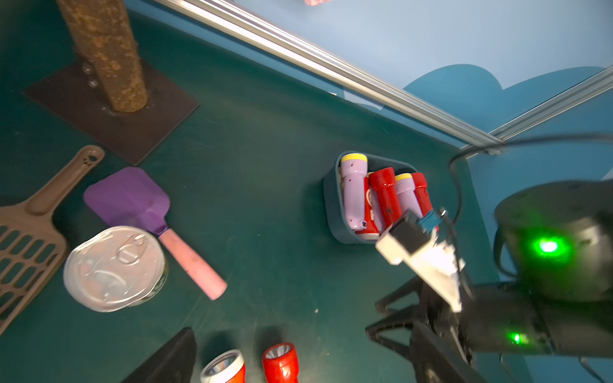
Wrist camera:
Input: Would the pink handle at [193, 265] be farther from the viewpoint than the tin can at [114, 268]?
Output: Yes
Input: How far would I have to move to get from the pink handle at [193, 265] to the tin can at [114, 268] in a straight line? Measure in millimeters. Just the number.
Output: 77
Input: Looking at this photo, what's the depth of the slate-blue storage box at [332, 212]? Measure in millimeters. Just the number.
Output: 369
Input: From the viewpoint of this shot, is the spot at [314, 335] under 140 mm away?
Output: No
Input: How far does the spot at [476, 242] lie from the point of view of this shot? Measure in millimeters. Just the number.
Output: 619
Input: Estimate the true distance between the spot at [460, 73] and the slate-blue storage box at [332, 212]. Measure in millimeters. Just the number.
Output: 481
